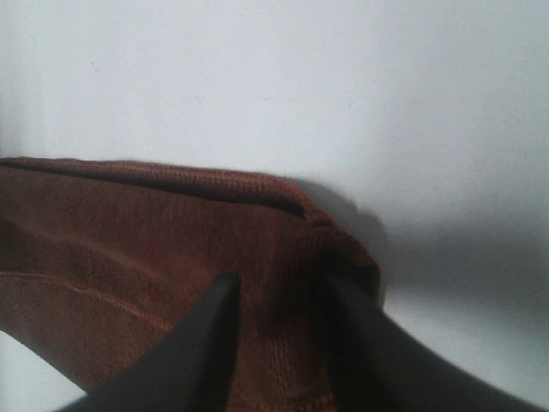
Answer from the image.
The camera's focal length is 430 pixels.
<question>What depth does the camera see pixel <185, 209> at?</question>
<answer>I'd estimate 6.5 inches.</answer>
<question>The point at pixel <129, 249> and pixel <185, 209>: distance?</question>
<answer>My estimate is 1.4 inches.</answer>
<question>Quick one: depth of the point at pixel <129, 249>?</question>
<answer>I'd estimate 7.2 inches.</answer>
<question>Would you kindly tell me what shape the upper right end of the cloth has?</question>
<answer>It is a rounded, folded corner.</answer>
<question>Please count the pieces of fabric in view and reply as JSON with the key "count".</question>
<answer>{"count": 1}</answer>
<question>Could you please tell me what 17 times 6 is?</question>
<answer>17 times 6 is 102.</answer>
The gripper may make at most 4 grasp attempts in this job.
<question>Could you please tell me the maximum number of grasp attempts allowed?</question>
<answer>At most 4 grasp attempts are allowed.</answer>
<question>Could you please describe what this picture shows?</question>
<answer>A dark reddish-brown piece of folded fabric lies on a plain pale surface, with the blurry dark tips of what seems to be a gripper at the bottom edge.</answer>
